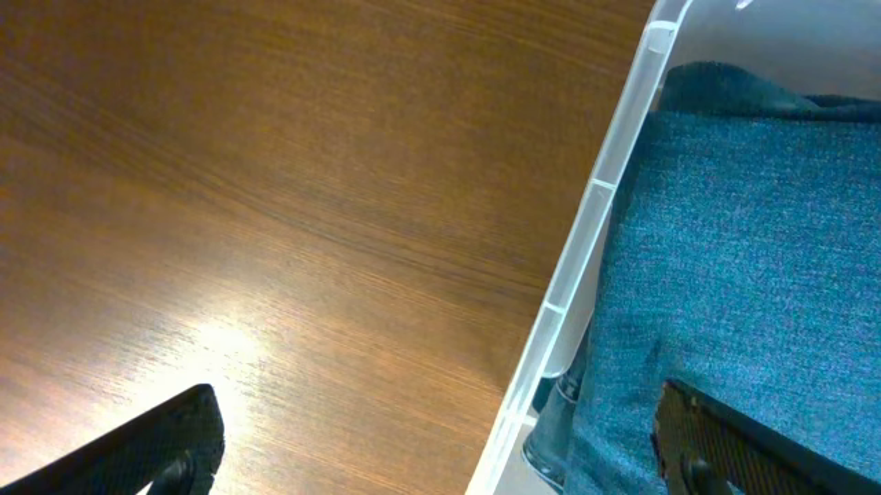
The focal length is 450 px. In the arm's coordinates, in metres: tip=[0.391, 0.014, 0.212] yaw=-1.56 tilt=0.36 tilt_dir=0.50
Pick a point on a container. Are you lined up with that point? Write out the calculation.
Container: pixel (803, 41)
Going straight down, the gripper lands at: (495, 255)
Error right in the image ≈ 0.176 m
Error up in the image ≈ 0.133 m
Image right, in the arm's axes = (cos(yaw), sin(yaw)) = (cos(-1.56), sin(-1.56)) = (0.011, -1.000)
Image up, in the arm's axes = (-sin(yaw), cos(yaw)) = (1.000, 0.011)
Move = error right × image right + error up × image up = 0.176 × (0.011, -1.000) + 0.133 × (1.000, 0.011) = (0.135, -0.175) m
Target = tip + move = (0.391, 0.014) + (0.135, -0.175) = (0.526, -0.161) m
Distance to move = √(0.135² + (-0.175)²) = 0.221 m
Lined up (within 0.02 m)? 0.221 ≥ 0.02, so no
